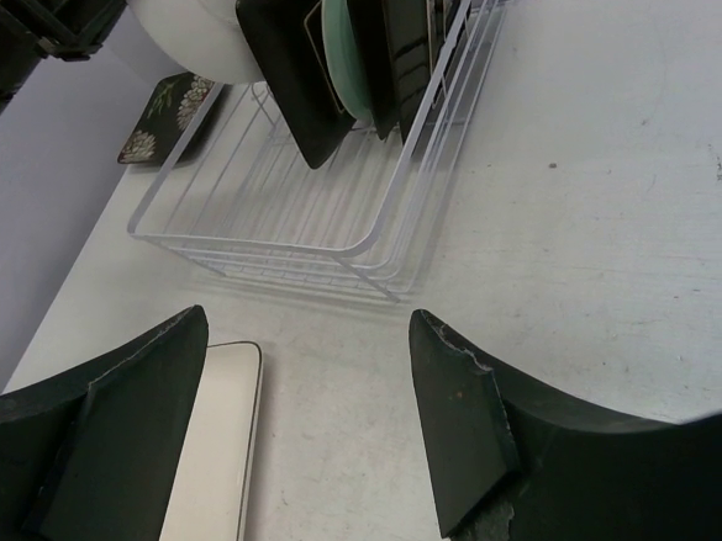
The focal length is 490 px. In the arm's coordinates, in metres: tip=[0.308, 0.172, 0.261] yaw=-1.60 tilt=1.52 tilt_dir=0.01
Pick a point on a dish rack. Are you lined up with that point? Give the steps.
Dish rack: pixel (342, 228)
Spot straight below the gripper: (509, 474)
Offset right in the picture ≈ -0.117 m
Offset up in the picture ≈ 0.251 m
Picture right, in the arm's axes = (cos(yaw), sin(yaw)) = (cos(-1.60), sin(-1.60)) = (-0.029, -1.000)
Picture up, in the arm's axes = (-sin(yaw), cos(yaw)) = (1.000, -0.029)
Move = offset right × picture right + offset up × picture up = -0.117 × (-0.029, -1.000) + 0.251 × (1.000, -0.029) = (0.254, 0.110) m
Goal = tip + move = (0.308, 0.172) + (0.254, 0.110) = (0.562, 0.282) m
Distance to move = √(0.254² + 0.110²) = 0.277 m
Lined up (within 0.02 m)? 0.277 ≥ 0.02, so no
